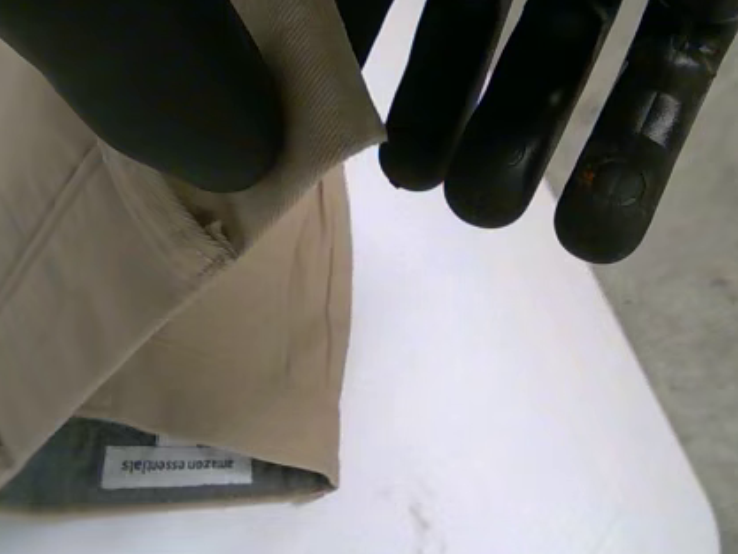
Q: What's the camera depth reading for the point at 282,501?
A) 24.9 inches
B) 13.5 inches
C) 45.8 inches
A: B
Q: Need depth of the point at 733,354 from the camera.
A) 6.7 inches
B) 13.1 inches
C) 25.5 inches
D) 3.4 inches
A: C
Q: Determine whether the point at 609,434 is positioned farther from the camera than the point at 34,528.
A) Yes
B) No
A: A
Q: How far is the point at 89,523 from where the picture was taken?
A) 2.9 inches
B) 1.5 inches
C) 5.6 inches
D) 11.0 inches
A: D
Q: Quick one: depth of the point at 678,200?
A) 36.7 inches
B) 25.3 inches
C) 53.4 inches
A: B
